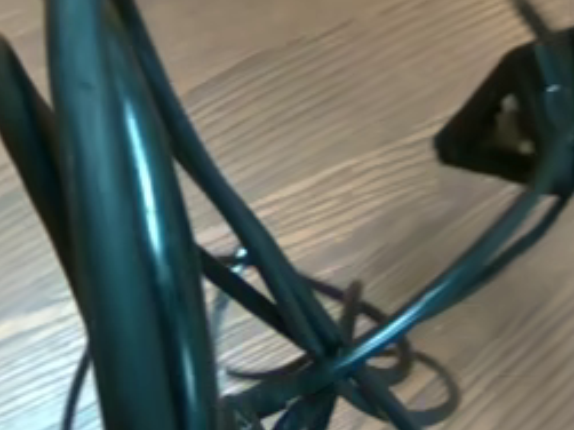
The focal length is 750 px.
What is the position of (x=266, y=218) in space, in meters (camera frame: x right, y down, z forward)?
(-0.016, 0.002, 0.546)

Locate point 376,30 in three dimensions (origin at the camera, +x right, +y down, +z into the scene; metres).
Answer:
(0.078, -0.165, 0.667)

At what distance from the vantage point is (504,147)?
1.179ft

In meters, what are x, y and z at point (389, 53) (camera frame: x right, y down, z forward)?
(0.089, -0.142, 0.659)

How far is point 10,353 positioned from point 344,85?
341 mm

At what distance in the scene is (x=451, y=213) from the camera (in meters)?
0.590

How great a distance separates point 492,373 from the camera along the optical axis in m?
0.534

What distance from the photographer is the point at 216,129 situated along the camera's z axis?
1.876 ft

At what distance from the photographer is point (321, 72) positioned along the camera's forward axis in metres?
0.628

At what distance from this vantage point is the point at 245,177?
0.558 m

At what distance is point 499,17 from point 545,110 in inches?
17.17

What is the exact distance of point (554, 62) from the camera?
1.046ft

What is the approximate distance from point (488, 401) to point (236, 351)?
173 mm

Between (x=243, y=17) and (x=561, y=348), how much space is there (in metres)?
0.361

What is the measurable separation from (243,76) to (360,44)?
11.7 centimetres

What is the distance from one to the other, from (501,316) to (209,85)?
0.919 feet

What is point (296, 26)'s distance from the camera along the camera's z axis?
647 millimetres

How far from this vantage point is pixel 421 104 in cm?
63.9
